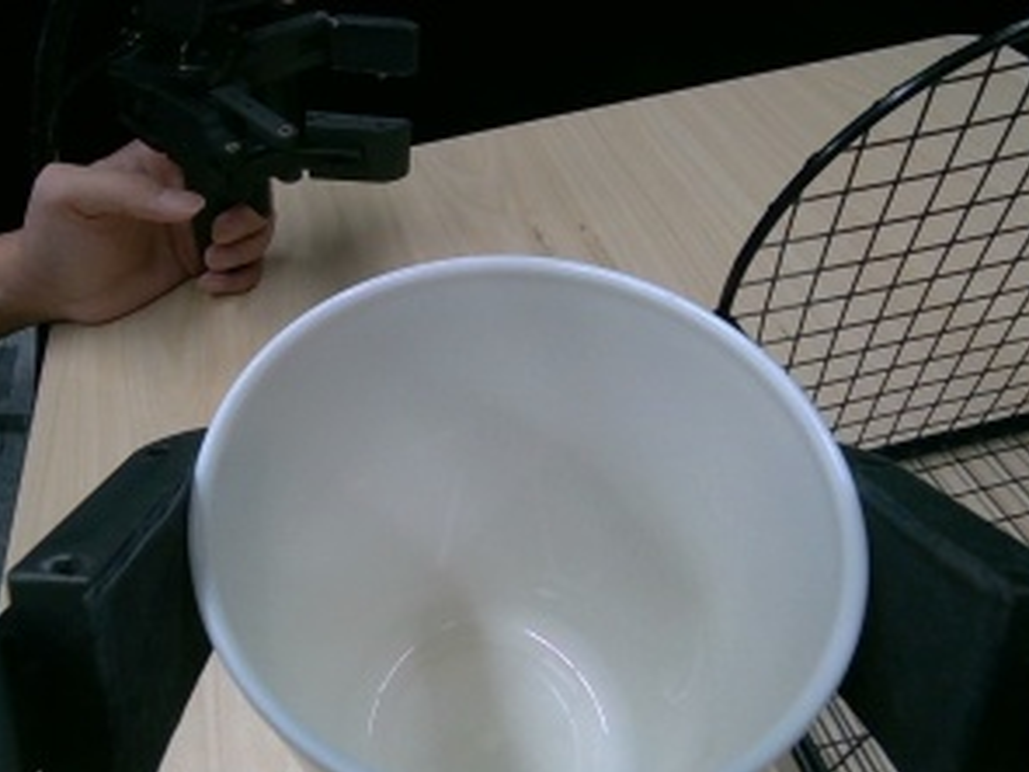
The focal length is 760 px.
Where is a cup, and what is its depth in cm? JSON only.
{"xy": [526, 540], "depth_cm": 12.4}
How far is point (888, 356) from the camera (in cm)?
32.3
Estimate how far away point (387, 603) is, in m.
0.12
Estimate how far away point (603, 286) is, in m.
0.09
